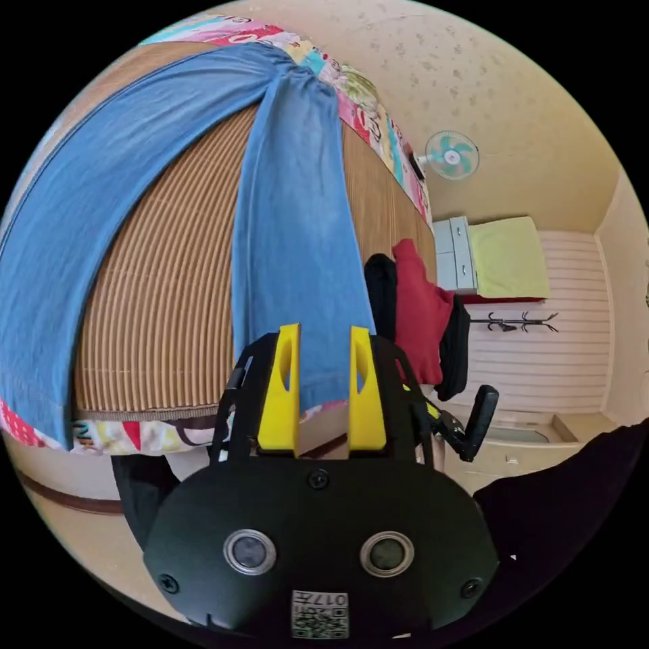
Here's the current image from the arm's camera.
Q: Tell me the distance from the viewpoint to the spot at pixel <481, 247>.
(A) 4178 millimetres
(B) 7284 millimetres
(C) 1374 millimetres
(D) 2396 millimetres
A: C
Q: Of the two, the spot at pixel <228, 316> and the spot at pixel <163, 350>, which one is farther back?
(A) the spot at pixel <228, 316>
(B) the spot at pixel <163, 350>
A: A
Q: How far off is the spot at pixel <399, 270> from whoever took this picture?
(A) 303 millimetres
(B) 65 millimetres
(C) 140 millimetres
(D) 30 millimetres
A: A
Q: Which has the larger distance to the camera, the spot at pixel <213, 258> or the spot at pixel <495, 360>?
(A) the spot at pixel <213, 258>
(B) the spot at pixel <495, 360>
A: B
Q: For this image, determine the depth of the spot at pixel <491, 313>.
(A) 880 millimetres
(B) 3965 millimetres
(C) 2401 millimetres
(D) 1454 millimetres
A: D
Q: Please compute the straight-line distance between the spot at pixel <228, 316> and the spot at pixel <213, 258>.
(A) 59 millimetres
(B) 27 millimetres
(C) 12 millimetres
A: A
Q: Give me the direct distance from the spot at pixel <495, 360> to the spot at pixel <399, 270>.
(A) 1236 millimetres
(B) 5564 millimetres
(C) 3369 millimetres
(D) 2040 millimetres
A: D
